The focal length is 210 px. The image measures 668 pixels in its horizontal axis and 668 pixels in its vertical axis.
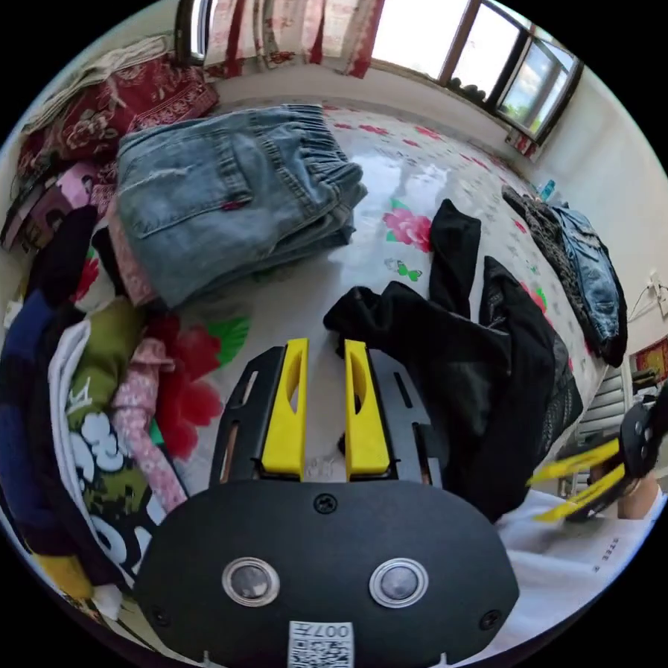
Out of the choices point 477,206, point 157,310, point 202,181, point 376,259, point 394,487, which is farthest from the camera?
point 477,206

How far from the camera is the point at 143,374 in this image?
0.628 feet

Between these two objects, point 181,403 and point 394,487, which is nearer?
point 394,487

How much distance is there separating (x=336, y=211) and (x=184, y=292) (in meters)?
0.210

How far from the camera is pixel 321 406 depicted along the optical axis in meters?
0.260

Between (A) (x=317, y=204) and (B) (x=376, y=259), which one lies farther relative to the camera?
(B) (x=376, y=259)

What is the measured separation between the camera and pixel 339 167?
8.91 inches

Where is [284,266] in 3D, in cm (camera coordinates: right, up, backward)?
(-8.0, 11.2, -32.9)

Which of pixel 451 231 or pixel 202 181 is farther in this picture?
pixel 451 231

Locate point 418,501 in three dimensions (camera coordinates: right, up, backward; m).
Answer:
(0.024, -0.046, -0.044)

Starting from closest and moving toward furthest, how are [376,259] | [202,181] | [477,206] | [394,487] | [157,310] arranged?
[394,487]
[202,181]
[157,310]
[376,259]
[477,206]

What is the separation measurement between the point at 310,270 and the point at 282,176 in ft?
0.513

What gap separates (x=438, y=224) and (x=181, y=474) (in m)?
0.699

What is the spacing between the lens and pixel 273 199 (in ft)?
0.683

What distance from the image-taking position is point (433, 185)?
1.832 ft

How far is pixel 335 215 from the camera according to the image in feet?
0.830

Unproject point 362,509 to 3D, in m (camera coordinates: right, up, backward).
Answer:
(0.008, -0.046, -0.043)

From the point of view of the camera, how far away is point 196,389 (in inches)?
9.39

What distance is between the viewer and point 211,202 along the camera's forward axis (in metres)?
0.185

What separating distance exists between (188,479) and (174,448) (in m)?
0.046

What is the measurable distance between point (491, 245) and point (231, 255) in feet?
2.149

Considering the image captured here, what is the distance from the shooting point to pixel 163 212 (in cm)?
16.4

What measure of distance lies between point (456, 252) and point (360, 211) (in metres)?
0.231
